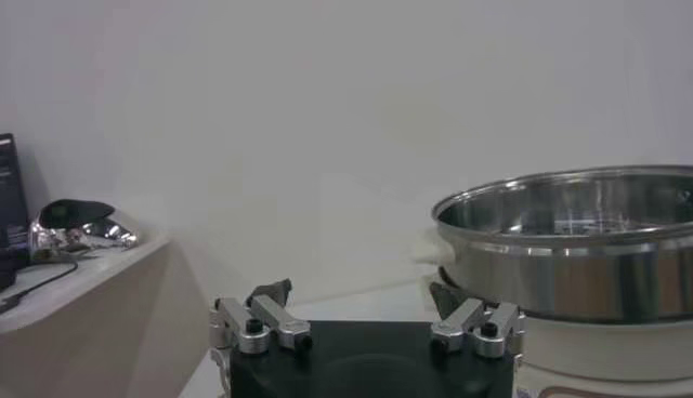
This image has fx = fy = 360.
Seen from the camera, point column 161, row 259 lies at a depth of 747 mm.
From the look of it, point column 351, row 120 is 677 mm from the camera.
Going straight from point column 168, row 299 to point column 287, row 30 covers 606 mm.
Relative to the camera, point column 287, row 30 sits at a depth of 632 mm.
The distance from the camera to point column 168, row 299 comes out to 771 mm.
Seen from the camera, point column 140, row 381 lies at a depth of 816 mm.
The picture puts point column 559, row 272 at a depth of 282 mm.
